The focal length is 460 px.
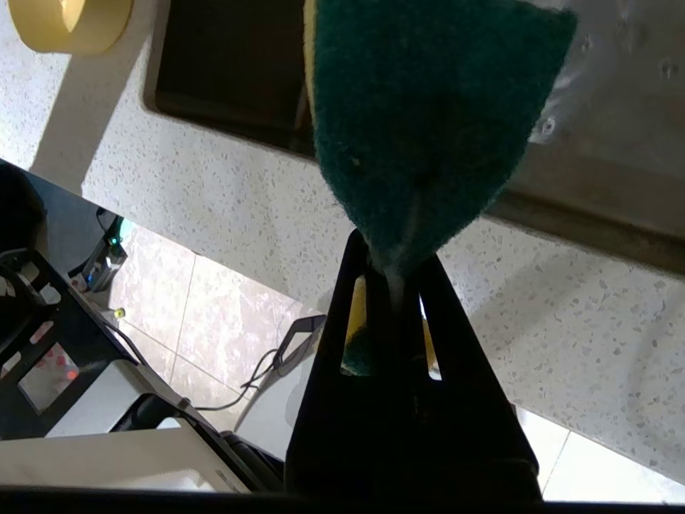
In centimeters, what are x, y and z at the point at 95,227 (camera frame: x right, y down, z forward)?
(-93.1, -11.2, 174.3)

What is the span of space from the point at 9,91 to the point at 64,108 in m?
0.105

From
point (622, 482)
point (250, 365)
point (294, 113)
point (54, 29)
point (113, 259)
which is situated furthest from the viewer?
point (113, 259)

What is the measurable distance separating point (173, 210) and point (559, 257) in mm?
301

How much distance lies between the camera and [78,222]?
5.850 feet

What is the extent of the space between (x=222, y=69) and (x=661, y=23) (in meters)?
0.399

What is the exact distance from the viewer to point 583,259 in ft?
0.813

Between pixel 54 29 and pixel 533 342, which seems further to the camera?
pixel 54 29

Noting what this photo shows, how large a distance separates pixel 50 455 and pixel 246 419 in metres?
0.973

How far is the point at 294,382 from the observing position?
109.9 cm

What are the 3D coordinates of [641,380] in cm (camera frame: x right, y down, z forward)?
(15.7, 6.5, 24.0)

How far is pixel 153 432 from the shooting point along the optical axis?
0.391 metres

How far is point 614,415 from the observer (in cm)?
24.7

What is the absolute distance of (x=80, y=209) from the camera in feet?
5.823

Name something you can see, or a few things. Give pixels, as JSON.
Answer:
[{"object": "yellow bowl", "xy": [70, 25]}]

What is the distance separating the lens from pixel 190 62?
43.6 centimetres

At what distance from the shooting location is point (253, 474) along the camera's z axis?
1.529 feet

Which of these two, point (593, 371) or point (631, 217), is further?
point (631, 217)
